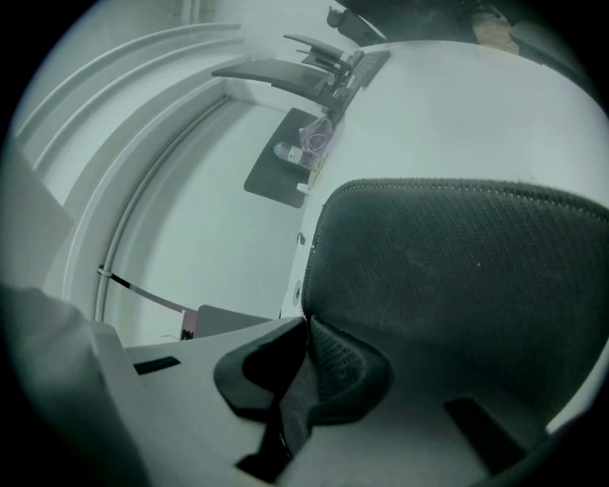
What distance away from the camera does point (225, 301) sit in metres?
0.633

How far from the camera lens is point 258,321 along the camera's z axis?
40.4cm

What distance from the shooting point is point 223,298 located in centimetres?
63.1

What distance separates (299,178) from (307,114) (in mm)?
658

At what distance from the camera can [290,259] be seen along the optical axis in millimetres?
790

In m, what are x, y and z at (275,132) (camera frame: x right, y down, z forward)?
(-0.168, -0.605, 0.653)

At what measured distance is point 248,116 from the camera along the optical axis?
3.389 feet

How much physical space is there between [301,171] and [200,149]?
0.845m

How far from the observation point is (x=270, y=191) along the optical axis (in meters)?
0.546

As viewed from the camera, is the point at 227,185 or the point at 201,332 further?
the point at 227,185

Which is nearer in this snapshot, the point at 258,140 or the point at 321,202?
the point at 321,202

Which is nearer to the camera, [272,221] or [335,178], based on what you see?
[335,178]

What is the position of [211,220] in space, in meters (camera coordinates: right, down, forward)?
(-0.523, -0.140, 0.710)

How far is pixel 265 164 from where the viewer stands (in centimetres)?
56.3

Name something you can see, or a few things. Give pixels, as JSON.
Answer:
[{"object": "textured mat", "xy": [457, 277]}]

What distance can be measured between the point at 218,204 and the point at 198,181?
23.3 centimetres

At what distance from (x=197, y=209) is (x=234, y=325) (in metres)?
0.681

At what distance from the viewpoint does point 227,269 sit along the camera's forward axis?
674 millimetres
